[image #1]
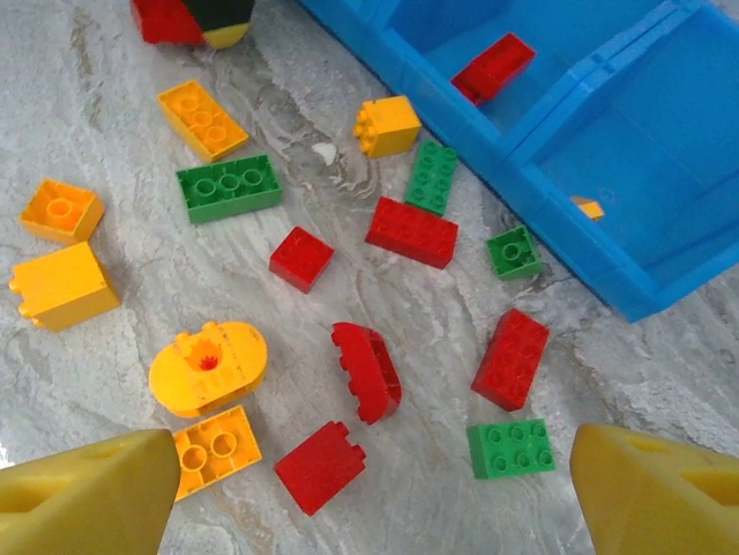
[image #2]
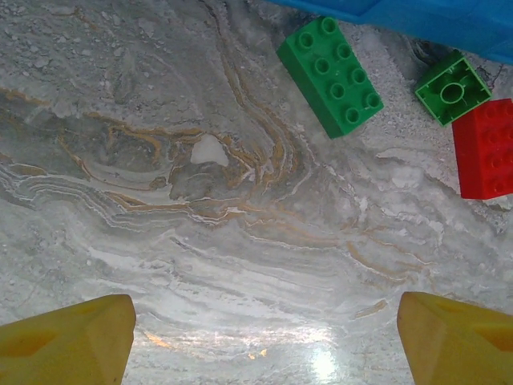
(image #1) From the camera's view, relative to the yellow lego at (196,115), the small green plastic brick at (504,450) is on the right.
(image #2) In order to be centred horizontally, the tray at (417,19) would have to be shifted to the left.
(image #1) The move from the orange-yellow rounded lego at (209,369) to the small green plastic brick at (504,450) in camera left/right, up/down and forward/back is 17.2 centimetres right, 5.7 centimetres down and 3.1 centimetres forward.
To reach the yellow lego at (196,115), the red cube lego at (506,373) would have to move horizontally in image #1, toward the left.
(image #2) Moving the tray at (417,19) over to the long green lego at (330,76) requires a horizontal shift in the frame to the left.
